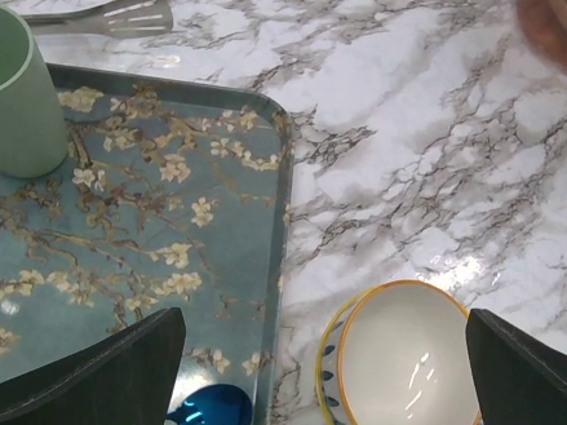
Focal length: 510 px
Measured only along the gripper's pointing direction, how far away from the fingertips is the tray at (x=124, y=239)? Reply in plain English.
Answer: Depth-wise, along the approach, the tray at (x=124, y=239) lies in front of the fingers by 17.1 cm.
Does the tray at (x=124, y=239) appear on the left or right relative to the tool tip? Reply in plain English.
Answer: The lateral correction needed for the tray at (x=124, y=239) is to the left.
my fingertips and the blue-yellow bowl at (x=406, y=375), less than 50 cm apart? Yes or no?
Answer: yes
